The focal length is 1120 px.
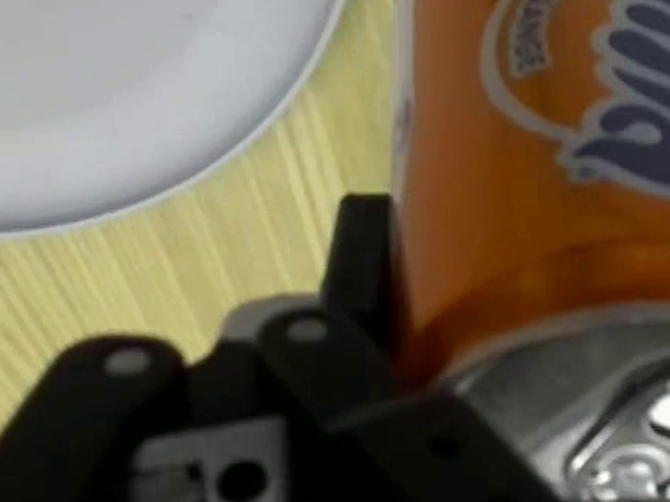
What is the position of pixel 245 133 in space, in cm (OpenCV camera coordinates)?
(-2.8, -3.7, 34.7)

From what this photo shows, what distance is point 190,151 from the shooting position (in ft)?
1.177

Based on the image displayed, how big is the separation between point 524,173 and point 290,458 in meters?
0.043

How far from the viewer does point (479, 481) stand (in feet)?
0.294

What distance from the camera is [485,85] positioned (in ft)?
0.480

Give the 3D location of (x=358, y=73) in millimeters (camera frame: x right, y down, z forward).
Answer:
(7, -56, 348)

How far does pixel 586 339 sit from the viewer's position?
0.121 meters

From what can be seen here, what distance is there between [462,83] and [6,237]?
266 millimetres

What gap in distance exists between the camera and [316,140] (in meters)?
0.369

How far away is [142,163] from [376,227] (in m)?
0.225

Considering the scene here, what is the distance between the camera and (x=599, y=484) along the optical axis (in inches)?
5.22

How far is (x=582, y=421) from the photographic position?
12.7 cm

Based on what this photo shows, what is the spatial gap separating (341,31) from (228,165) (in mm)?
67

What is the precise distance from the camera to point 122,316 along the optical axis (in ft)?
1.436

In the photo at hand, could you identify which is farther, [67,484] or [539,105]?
[539,105]

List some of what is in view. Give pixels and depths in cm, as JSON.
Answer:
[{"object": "orange can", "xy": [595, 51], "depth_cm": 14.4}]
